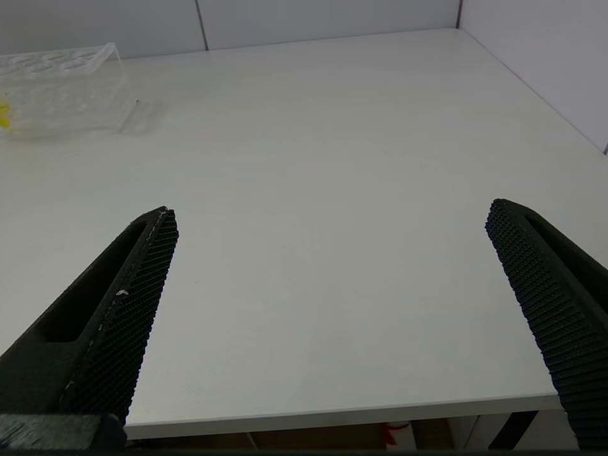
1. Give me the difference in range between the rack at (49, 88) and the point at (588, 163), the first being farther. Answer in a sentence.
Depth difference is 3.0 inches.
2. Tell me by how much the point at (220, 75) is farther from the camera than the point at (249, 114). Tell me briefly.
Close to 3.8 inches.
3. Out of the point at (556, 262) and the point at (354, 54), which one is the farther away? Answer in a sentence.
That's the point at (354, 54).
